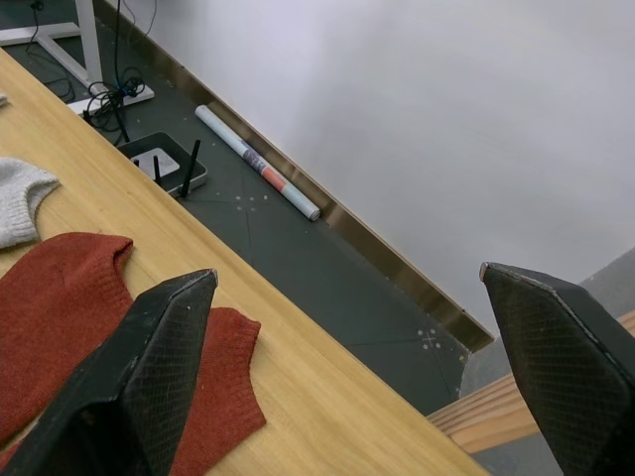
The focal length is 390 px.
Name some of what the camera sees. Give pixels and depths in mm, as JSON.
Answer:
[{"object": "red socks", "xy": [70, 316], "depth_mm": 271}]

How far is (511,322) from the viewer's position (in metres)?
0.091

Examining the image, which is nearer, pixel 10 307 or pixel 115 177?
pixel 10 307

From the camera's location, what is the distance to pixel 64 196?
0.340 meters

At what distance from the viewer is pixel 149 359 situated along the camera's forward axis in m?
0.064

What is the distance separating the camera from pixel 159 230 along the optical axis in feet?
1.137

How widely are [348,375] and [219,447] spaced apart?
112 millimetres

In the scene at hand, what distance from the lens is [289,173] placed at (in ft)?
4.314

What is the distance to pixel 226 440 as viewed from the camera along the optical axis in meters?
0.255

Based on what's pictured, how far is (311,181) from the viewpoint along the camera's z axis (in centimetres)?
126.7

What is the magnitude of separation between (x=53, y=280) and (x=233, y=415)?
16.6 centimetres

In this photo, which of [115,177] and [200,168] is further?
[200,168]

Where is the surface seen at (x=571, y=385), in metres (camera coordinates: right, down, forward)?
(0.045, 0.026, 0.069)

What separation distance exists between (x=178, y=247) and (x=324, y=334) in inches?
5.86

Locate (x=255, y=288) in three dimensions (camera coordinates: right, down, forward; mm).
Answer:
(-54, 42, 333)

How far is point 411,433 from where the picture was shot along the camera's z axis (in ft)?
0.986

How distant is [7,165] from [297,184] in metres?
1.009
